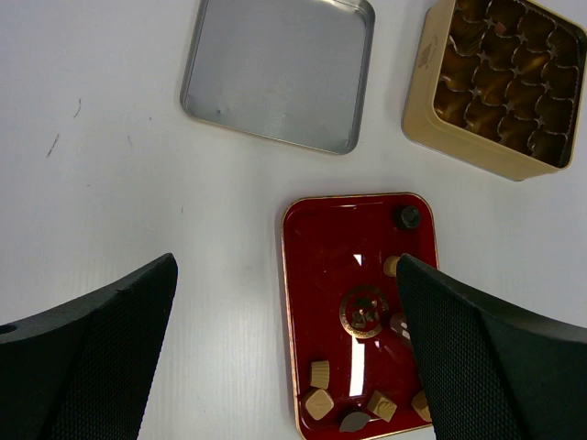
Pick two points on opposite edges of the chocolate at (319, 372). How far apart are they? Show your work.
Physical span ≈ 2.4 cm
Opposite edges: (319, 361), (319, 388)
Apparent span = 388 - 361 = 27 px
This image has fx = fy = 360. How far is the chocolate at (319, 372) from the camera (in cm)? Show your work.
Depth = focal length * physical span / apparent span = 360 * 2.4 / 27 = 32.0 cm
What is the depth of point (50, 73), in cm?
32.8
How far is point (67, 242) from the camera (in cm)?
31.8
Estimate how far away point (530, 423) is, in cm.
7.1
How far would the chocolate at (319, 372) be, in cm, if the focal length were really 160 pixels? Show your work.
Depth = focal length * physical span / apparent span = 160 * 2.4 / 27 = 14.2 cm
